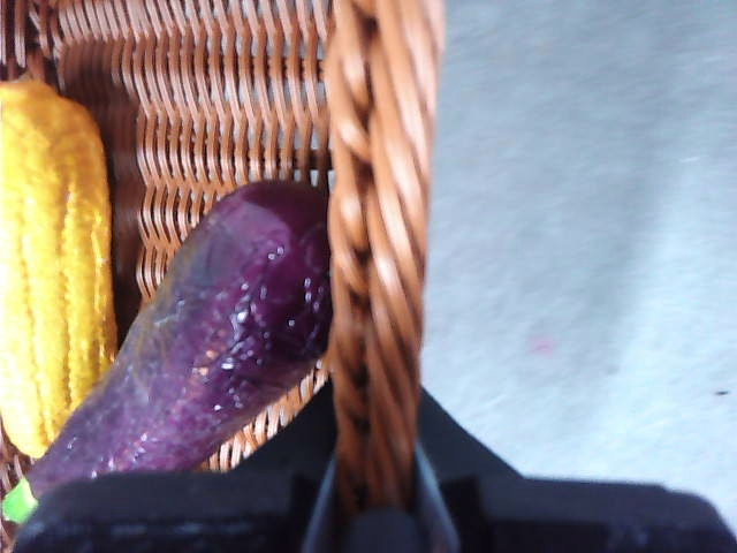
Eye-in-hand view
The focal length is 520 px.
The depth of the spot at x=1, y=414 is 20 centimeters.
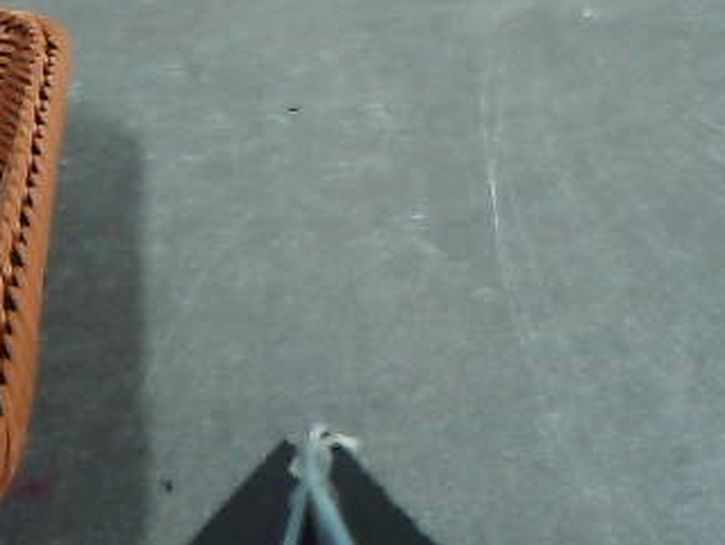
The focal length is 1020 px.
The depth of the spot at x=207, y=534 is 10 centimeters.
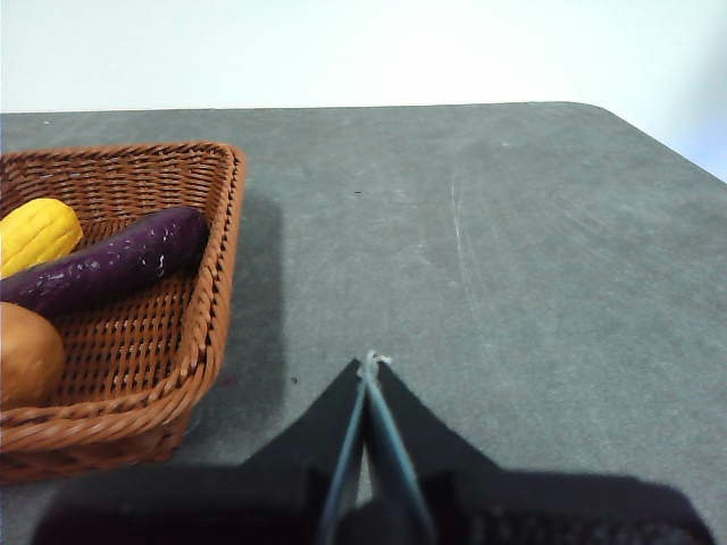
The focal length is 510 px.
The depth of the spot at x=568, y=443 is 26 centimeters.
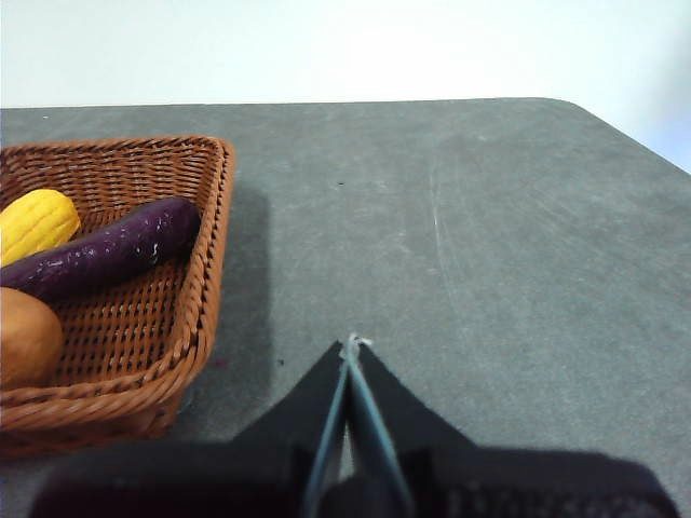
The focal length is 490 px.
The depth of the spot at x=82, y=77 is 66 centimeters.
